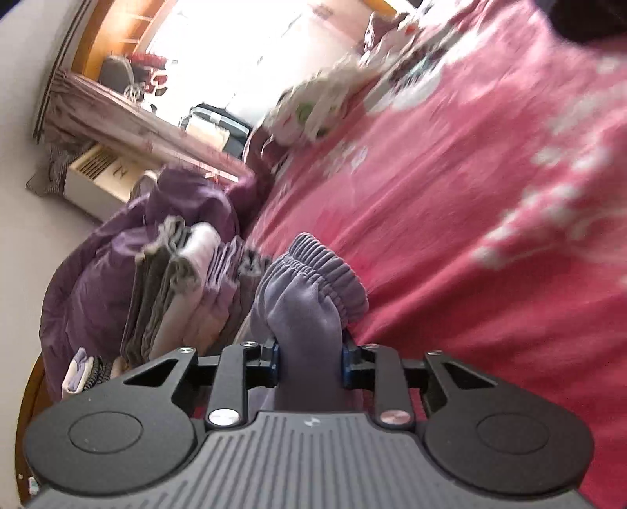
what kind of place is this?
It looks like a bedroom, with the camera right beside a bed.
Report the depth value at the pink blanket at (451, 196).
Around 179 millimetres.
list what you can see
gripper, lavender ribbed-edge fabric, folded clothes, purple puffy fabric, reddish-pink bedding, white box, wall
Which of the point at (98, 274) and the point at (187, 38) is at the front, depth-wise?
Going with the point at (98, 274).
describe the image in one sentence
A dark gripper has a piece of lavender fabric with a ribbed edge between its jaws, next to a reddish-pink patterned bedspread and a row of folded clothes, with assorted items near a bright area behind.
